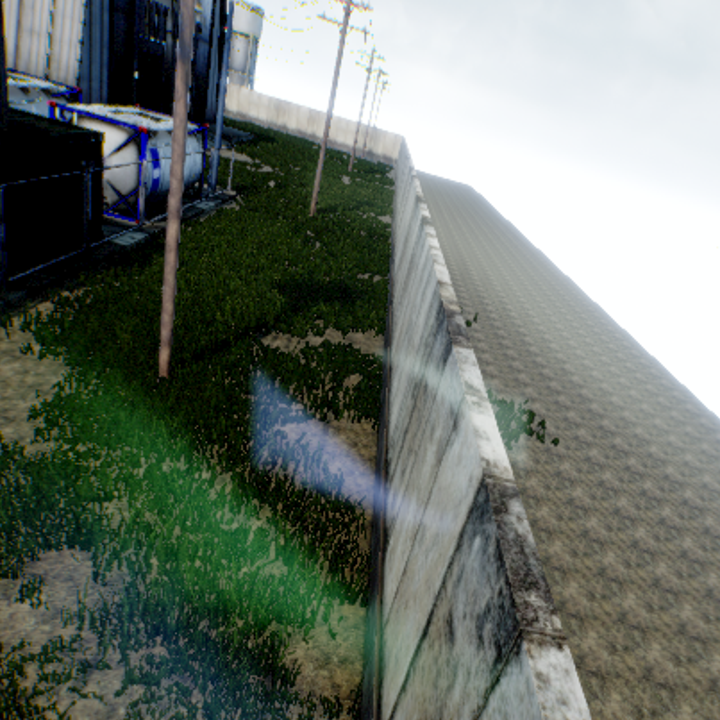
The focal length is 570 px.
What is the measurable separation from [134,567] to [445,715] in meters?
4.89

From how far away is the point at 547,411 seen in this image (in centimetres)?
1465

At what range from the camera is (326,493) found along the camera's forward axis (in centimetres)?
895

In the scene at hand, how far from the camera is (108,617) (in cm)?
616

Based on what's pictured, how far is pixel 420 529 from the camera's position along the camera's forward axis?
5.05m

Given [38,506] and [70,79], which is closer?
[38,506]

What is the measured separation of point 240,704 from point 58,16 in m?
35.7

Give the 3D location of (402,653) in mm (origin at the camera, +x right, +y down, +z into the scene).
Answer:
(367, 2469, 4533)

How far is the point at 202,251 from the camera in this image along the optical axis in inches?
774

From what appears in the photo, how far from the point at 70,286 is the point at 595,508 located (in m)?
12.4

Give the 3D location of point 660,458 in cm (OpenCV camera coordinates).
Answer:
(757, 248, 1357)

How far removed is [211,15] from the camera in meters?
51.2

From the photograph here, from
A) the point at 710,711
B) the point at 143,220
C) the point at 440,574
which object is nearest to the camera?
the point at 440,574

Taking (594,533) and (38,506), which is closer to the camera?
(38,506)

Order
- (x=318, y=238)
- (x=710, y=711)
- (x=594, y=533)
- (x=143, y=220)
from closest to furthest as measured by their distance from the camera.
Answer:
(x=710, y=711) → (x=594, y=533) → (x=143, y=220) → (x=318, y=238)

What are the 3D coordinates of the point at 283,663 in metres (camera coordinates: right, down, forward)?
(-0.82, 3.28, 5.91)

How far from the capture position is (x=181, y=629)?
244 inches

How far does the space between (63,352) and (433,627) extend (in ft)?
32.4

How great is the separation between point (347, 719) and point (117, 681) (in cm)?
238

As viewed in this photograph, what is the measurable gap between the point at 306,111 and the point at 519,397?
6910 cm

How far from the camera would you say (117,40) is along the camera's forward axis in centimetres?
3742

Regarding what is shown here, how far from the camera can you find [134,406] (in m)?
10.2

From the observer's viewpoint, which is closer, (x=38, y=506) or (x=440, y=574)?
(x=440, y=574)
